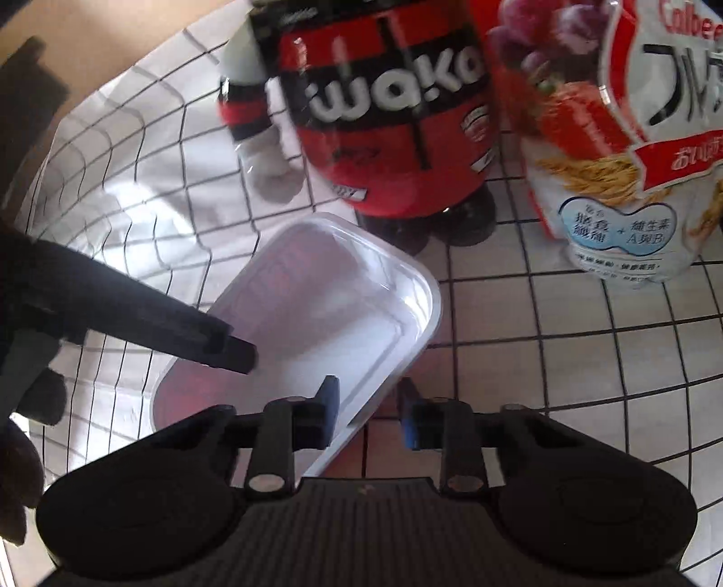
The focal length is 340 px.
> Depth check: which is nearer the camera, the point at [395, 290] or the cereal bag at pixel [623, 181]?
The cereal bag at pixel [623, 181]
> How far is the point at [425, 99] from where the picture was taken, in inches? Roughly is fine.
4 inches
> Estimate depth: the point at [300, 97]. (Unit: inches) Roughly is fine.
4 inches
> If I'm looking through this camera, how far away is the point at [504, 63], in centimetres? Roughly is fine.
8 centimetres
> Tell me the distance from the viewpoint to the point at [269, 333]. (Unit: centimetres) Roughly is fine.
21 centimetres
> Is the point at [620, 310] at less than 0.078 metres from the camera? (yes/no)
No
